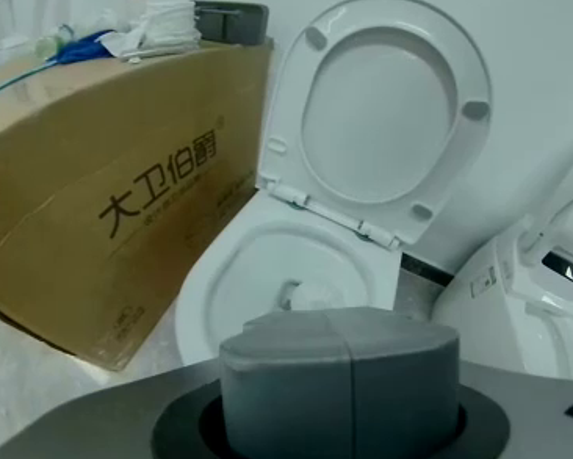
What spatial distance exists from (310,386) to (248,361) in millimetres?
19

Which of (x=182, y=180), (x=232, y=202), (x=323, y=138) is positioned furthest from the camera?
(x=232, y=202)

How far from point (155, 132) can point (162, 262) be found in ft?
1.087

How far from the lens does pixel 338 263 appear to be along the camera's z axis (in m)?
0.538

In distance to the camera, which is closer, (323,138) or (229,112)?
(323,138)

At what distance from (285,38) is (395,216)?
0.571 m

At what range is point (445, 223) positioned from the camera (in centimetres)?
70.6

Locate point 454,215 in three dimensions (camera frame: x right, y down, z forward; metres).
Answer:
(0.563, -0.048, 0.671)

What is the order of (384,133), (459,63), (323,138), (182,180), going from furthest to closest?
(182,180), (323,138), (384,133), (459,63)

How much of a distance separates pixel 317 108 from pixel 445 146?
0.224m

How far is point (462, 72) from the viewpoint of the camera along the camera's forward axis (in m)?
0.242

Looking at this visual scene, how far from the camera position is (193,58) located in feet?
1.306

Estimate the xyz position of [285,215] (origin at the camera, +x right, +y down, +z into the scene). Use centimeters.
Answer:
(-0.2, -3.1, 51.5)

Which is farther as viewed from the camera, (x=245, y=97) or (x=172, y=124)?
(x=245, y=97)

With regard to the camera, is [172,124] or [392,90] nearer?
[392,90]

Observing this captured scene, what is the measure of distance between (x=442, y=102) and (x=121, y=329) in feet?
2.692

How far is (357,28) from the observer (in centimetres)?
27.4

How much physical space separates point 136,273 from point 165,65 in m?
0.437

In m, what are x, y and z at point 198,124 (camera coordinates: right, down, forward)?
(-0.207, -0.236, 0.514)

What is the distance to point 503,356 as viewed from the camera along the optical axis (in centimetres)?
38.6

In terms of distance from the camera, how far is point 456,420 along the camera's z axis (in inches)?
2.12

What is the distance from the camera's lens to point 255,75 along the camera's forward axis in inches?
23.77

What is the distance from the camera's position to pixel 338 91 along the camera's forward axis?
13.82 inches
